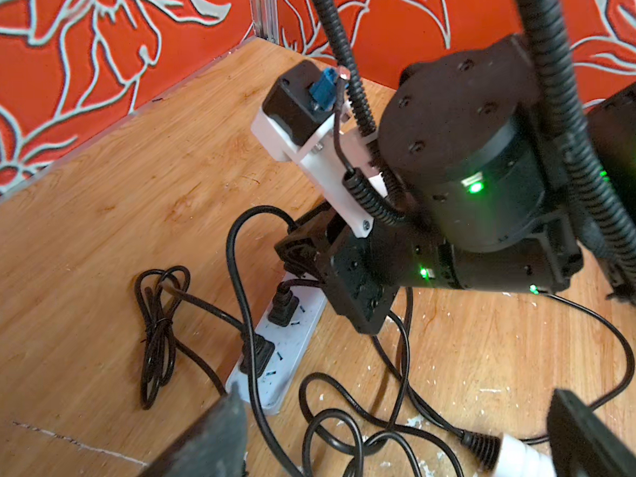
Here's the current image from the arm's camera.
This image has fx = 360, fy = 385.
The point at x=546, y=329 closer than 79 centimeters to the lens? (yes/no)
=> Yes.
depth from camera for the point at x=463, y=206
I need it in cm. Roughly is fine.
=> Maybe 12 centimeters.
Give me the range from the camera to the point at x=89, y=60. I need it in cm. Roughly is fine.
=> Looks like 49 centimeters.
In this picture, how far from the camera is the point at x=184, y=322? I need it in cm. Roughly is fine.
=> I'd say 37 centimeters.
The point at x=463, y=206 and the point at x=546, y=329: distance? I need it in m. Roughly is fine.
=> It comes to 0.32 meters.
